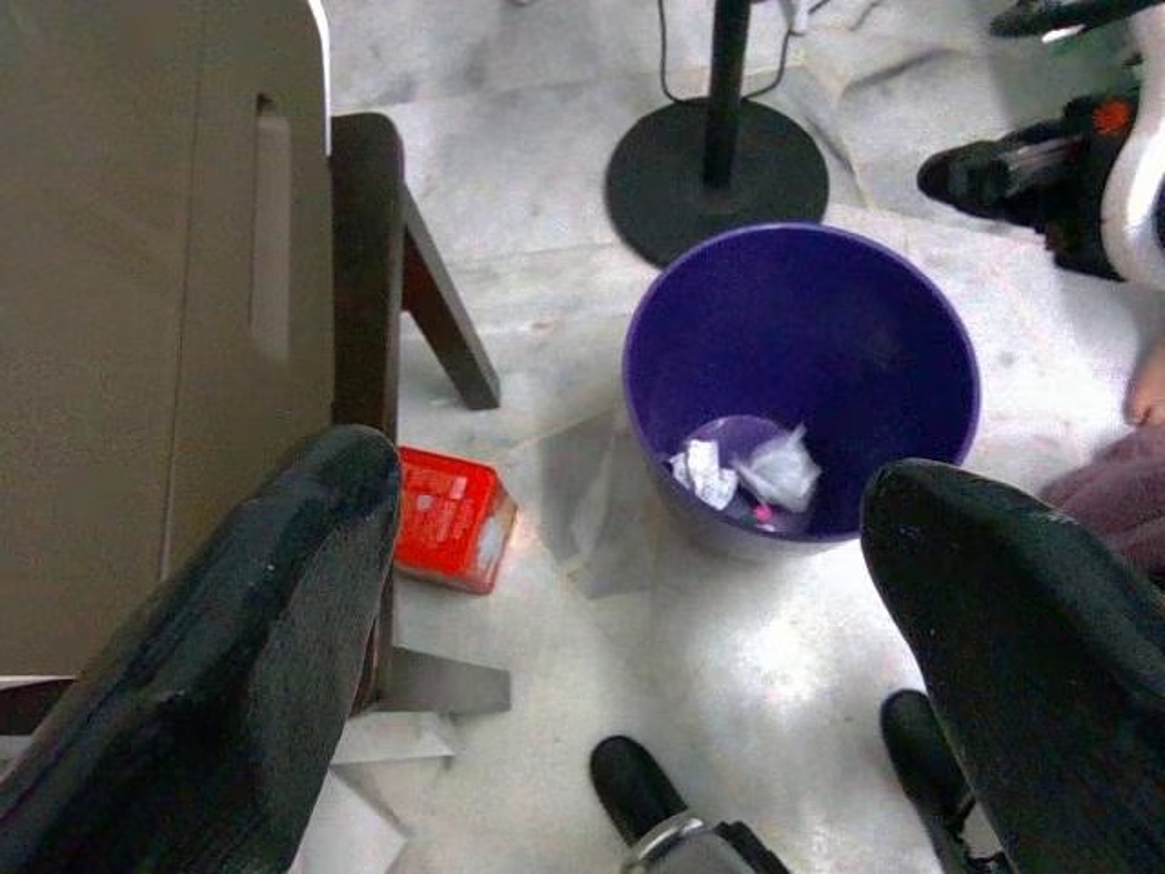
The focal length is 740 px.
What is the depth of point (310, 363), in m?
0.299
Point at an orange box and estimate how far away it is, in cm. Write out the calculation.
Position in the image: (459, 510)
Edge pixels: (435, 582), (462, 459)
Size in the image = √((462 − 435)² + (582 − 459)²) = 126 px
Real size ≈ 11.9 cm
Distance = focal length × real size ÷ size in the image = 740 × 11.9 ÷ 126 = 69.9 cm
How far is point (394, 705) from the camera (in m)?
0.449
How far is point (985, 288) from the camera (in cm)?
88.5
